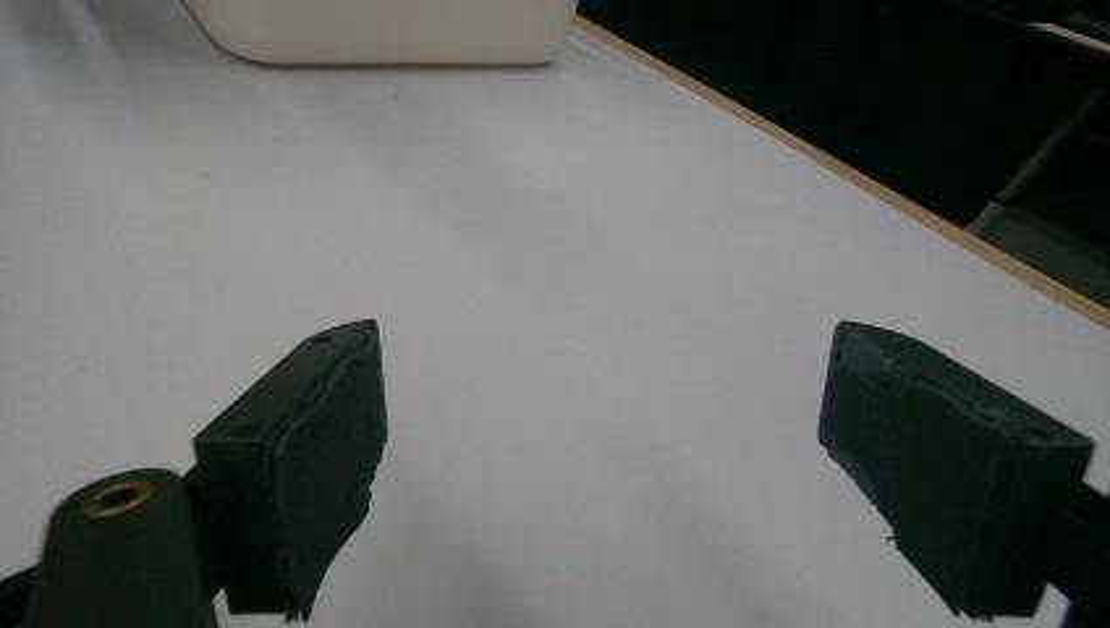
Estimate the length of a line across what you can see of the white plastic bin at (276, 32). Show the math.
True size ≈ 22.8 cm
Opposite edges: (208, 32), (566, 32)
Apparent size = 566 − 208 = 358 px
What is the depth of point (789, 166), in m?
0.399
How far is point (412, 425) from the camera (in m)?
0.167
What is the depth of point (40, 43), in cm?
27.5
